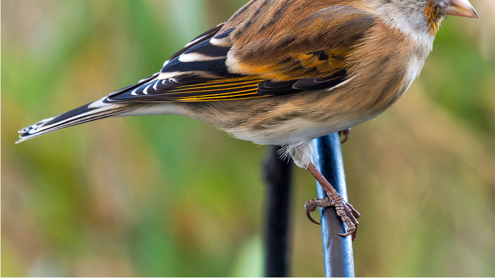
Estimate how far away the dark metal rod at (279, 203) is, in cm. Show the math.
Edge pixels: (278, 145), (272, 277)
Physical span: about 3.3 cm
Span in the image = sqrt((278 - 272)^2 + (277 - 145)^2) = 132 px
Focal length: about 10270 px
Depth = focal length * physical span / span in the image = 10270 * 3.3 / 132 = 256.8 cm
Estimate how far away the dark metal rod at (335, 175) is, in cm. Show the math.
Edge pixels: (325, 135), (339, 277)
Physical span: about 3.6 cm
Span in the image = sqrt((339 - 325)^2 + (277 - 135)^2) = 143 px
Depth = focal length * physical span / span in the image = 10270 * 3.6 / 143 = 258.5 cm
